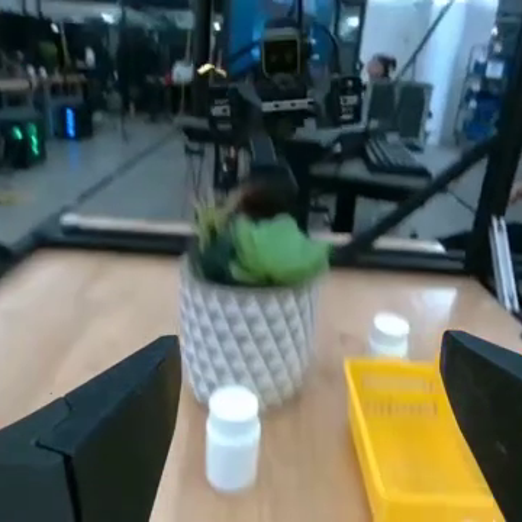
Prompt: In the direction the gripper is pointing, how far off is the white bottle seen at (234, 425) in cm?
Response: 17.6cm

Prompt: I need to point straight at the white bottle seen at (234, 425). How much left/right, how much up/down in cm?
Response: left by 3.3cm, down by 16.4cm

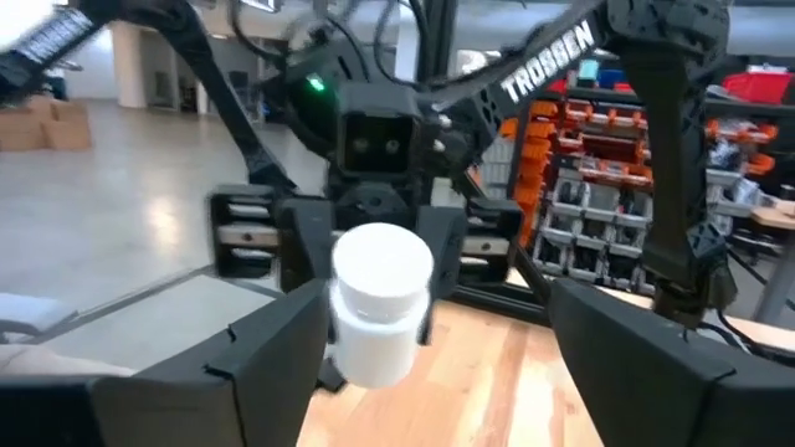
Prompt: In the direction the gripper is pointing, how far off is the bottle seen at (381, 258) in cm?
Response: 4.1cm

